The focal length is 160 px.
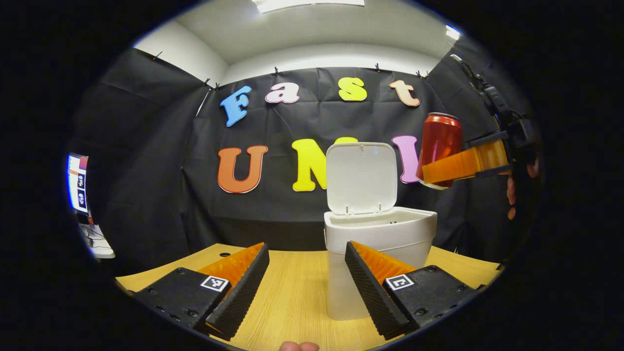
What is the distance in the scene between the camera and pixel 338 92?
81.2cm

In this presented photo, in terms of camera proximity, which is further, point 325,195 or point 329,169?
point 325,195

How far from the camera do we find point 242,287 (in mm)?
65

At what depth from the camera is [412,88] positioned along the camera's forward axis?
732mm

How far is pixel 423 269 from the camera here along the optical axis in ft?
0.214

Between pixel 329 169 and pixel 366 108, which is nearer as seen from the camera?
pixel 329 169

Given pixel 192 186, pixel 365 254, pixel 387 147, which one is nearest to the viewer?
pixel 365 254

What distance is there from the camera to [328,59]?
2.936 feet

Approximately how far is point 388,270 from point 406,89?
3.654 feet

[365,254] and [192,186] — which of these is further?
[192,186]

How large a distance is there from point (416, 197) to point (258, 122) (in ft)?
3.198

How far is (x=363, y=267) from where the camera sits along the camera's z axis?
9.3 centimetres

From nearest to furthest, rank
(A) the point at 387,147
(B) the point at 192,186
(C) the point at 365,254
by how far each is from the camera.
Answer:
(C) the point at 365,254
(A) the point at 387,147
(B) the point at 192,186

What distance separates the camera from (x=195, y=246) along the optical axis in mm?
626

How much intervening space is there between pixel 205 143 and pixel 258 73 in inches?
30.08

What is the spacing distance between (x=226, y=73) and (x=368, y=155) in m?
1.525

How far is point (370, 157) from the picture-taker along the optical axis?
38.1 cm

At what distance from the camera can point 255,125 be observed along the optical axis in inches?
32.51

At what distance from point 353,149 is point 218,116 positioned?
924mm

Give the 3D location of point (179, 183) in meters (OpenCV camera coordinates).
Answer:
(-0.735, 0.046, 0.647)

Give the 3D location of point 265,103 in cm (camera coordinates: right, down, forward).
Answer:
(-27.7, -49.7, 84.2)

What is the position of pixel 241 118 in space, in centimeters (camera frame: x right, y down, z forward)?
(-42.3, -39.4, 83.4)

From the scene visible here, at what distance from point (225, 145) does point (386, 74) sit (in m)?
1.190
